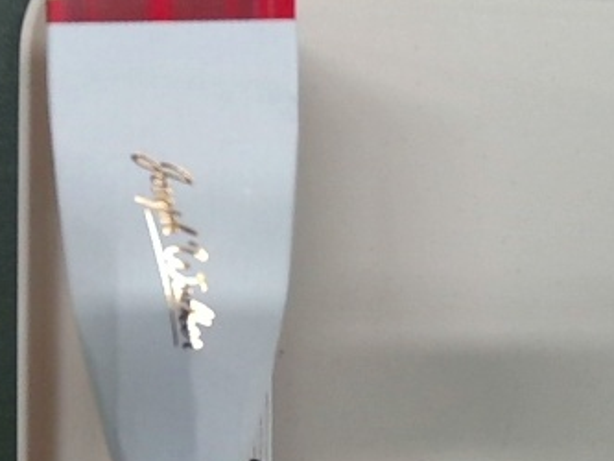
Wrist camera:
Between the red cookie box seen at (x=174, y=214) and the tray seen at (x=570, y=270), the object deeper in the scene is the tray.
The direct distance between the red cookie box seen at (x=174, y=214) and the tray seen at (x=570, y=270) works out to sixteen centimetres.
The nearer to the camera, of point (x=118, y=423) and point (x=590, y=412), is point (x=118, y=423).
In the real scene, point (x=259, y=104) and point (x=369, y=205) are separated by eleven centimetres, point to point.
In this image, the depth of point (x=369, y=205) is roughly twenty-two centimetres.
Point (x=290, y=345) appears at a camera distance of twenty-one centimetres.
